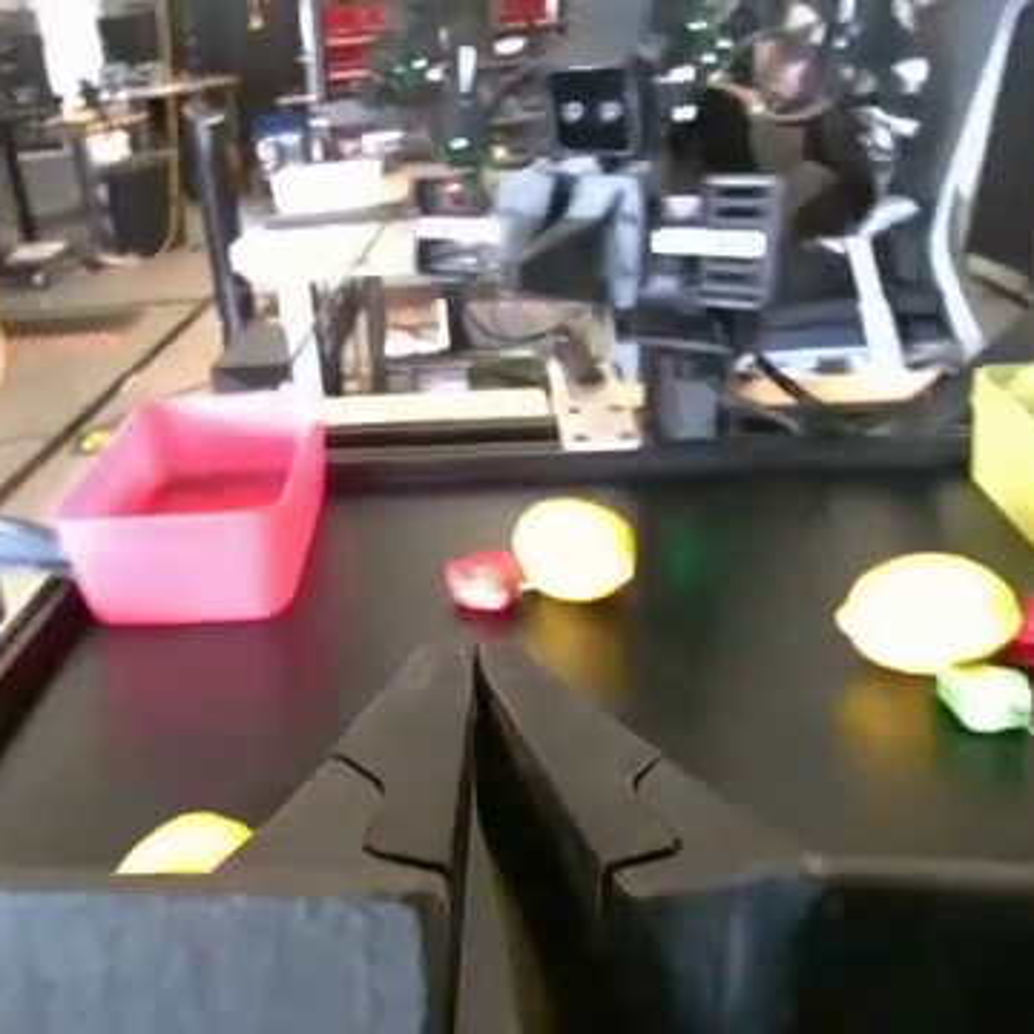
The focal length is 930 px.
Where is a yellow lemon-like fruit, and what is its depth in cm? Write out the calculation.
Position in the image: (932, 616)
Endpoints: (929, 555), (929, 673)
Size in pixels = 673 - 555 = 118 px
Real size ≈ 5.1 cm
Distance = focal length * real size / size in pixels = 930 * 5.1 / 118 = 40.2 cm
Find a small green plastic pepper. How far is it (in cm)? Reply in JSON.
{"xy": [980, 690], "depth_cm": 37.3}
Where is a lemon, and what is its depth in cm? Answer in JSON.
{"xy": [196, 837], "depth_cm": 30.2}
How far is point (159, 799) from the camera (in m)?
0.386
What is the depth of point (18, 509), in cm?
274.0
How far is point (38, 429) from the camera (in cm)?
332.1
